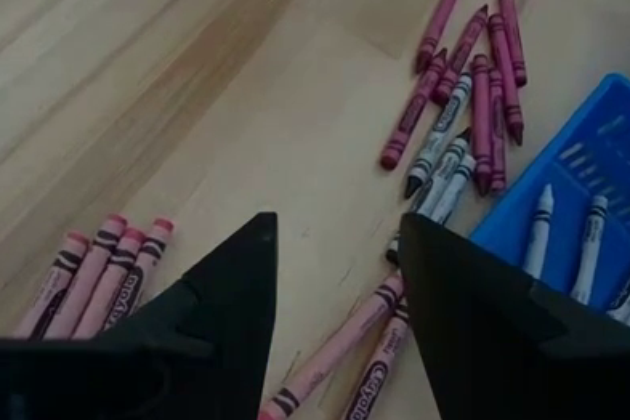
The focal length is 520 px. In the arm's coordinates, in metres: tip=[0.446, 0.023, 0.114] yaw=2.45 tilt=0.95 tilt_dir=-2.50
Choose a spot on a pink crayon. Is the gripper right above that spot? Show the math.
Pink crayon: at (308, 377)
Going straight down, the gripper lands at: (233, 346)
Gap right in the image ~ 0.029 m
Gap up in the image ~ -0.011 m
Image right, in the arm's axes = (cos(yaw), sin(yaw)) = (cos(2.45), sin(2.45)) = (-0.770, 0.638)
Image up, in the arm's axes = (-sin(yaw), cos(yaw)) = (-0.638, -0.770)
Move = gap right * image right + gap up * image up = 0.029 * (-0.770, 0.638) + (-0.011) * (-0.638, -0.770) = (-0.015, 0.027) m
New position = tip + move = (0.446, 0.023) + (-0.015, 0.027) = (0.431, 0.050) m
Distance to move = sqrt((-0.015)**2 + 0.027**2) = 0.031 m
Lined up (within 0.02 m)? 0.031 >= 0.02, so no
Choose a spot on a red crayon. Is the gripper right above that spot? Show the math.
Red crayon: at (396, 143)
Going straight down, the gripper lands at: (233, 346)
Gap right in the image ~ 0.074 m
Gap up in the image ~ 0.097 m
Image right, in the arm's axes = (cos(yaw), sin(yaw)) = (cos(2.45), sin(2.45)) = (-0.770, 0.638)
Image up, in the arm's axes = (-sin(yaw), cos(yaw)) = (-0.638, -0.770)
Move = gap right * image right + gap up * image up = 0.074 * (-0.770, 0.638) + 0.097 * (-0.638, -0.770) = (-0.119, -0.027) m
New position = tip + move = (0.446, 0.023) + (-0.119, -0.027) = (0.327, -0.004) m
Distance to move = sqrt((-0.119)**2 + (-0.027)**2) = 0.122 m
Lined up (within 0.02 m)? 0.122 >= 0.02, so no
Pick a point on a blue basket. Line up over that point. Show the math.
Blue basket: at (621, 154)
Going straight down, the gripper lands at: (233, 346)
Gap right in the image ~ 0.189 m
Gap up in the image ~ 0.096 m
Image right, in the arm's axes = (cos(yaw), sin(yaw)) = (cos(2.45), sin(2.45)) = (-0.770, 0.638)
Image up, in the arm's axes = (-sin(yaw), cos(yaw)) = (-0.638, -0.770)
Move = gap right * image right + gap up * image up = 0.189 * (-0.770, 0.638) + 0.096 * (-0.638, -0.770) = (-0.207, 0.047) m
New position = tip + move = (0.446, 0.023) + (-0.207, 0.047) = (0.239, 0.070) m
Distance to move = sqrt((-0.207)**2 + 0.047**2) = 0.212 m
Already lined up (within 0.02 m)? 0.212 >= 0.02, so no
